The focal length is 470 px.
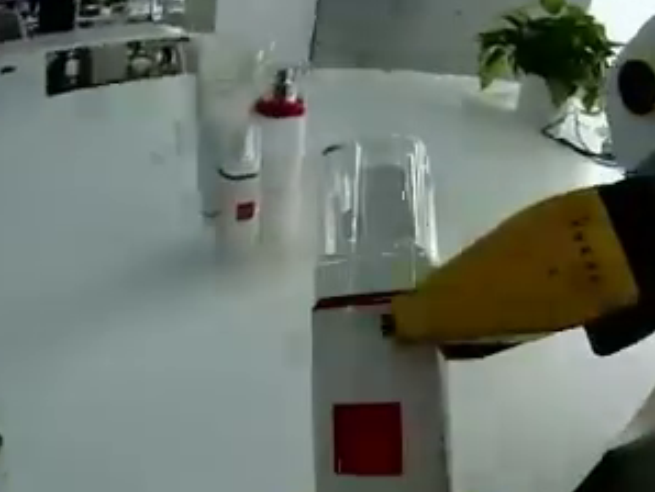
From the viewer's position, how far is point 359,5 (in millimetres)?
3297

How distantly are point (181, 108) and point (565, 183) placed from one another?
2.273ft

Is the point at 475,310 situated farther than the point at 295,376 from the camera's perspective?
No

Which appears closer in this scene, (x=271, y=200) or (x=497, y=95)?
(x=271, y=200)

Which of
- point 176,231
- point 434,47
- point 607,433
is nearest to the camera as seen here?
point 607,433

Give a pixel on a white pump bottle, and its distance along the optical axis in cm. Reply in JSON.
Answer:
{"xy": [374, 460], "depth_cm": 8.9}

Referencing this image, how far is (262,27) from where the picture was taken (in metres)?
2.750

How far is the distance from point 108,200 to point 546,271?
1.620ft

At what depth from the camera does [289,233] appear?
42.3 centimetres

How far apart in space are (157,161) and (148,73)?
4799 mm

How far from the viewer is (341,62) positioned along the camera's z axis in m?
3.589

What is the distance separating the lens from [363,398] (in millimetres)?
94

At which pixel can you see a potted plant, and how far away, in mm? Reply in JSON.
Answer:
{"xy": [544, 31], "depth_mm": 948}

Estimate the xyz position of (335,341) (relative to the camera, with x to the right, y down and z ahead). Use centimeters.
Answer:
(0.2, 2.1, 10.0)

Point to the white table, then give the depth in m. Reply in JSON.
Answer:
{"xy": [93, 328], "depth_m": 0.307}

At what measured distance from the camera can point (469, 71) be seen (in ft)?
8.995

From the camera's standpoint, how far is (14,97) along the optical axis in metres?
1.807

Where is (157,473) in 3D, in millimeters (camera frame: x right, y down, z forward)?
(-95, 119, 217)

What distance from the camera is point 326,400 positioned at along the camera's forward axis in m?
0.097

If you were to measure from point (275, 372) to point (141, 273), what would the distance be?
15.8cm
